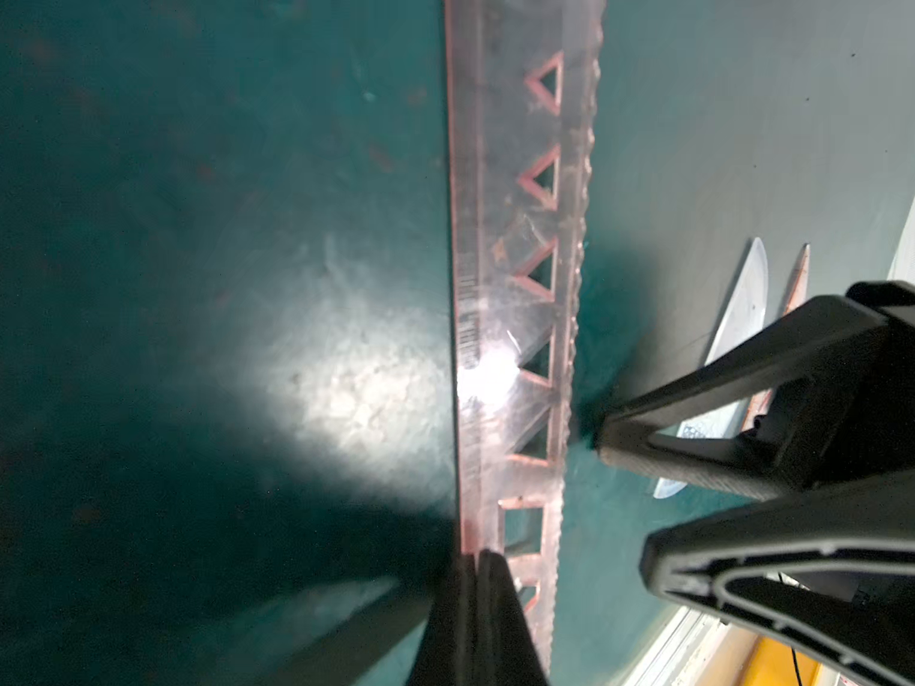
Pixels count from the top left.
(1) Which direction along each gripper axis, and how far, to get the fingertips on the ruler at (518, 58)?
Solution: 0.6 cm to the right, then 9.8 cm up, then 1.4 cm forward.
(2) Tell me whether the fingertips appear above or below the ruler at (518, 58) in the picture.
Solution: Below.
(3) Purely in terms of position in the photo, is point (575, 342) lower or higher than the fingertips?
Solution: Higher.
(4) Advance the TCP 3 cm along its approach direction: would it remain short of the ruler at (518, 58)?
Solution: No.
